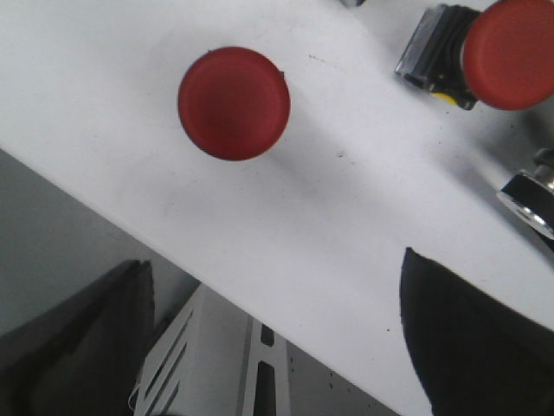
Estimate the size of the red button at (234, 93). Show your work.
True size ≈ 3.7 cm
Opposite edges: (234, 47), (234, 159)
Apparent size = 159 − 47 = 112 px
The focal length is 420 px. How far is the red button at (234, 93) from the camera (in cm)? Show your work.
Depth = focal length × true size / apparent size = 420 × 3.7 / 112 = 13.9 cm
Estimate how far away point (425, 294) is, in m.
0.103
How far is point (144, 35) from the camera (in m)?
0.204
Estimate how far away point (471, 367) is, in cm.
8.2
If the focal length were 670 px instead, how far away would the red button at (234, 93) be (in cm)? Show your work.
Depth = focal length × true size / apparent size = 670 × 3.7 / 112 = 22.1 cm
